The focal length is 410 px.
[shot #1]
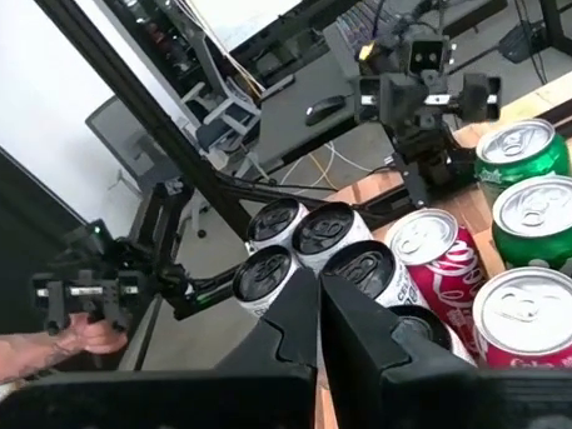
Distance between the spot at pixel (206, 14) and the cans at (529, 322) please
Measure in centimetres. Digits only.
320
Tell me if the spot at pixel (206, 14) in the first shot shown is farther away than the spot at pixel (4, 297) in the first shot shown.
Yep
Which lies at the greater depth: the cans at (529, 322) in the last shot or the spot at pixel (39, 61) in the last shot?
spot at pixel (39, 61) in the last shot
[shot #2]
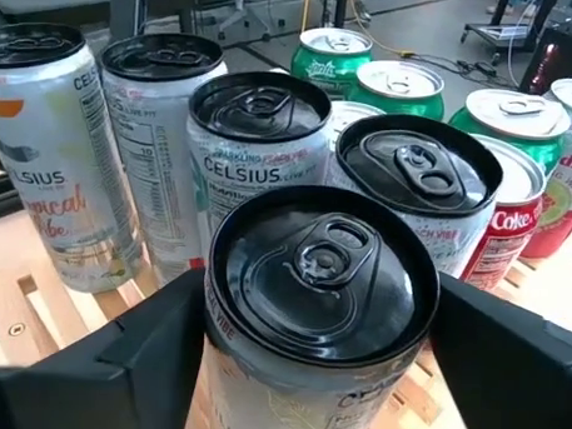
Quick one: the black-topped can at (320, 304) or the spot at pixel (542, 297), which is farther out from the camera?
spot at pixel (542, 297)
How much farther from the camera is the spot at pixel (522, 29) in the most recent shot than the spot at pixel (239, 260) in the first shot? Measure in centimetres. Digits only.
82
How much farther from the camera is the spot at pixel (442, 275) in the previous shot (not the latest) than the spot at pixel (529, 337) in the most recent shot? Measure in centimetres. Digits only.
21
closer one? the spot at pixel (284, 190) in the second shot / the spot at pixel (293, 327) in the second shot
spot at pixel (293, 327) in the second shot
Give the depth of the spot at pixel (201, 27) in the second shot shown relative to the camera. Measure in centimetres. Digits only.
344
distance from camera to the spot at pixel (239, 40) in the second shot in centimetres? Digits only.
336
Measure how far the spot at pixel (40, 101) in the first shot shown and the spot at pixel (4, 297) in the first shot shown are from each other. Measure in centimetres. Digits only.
151
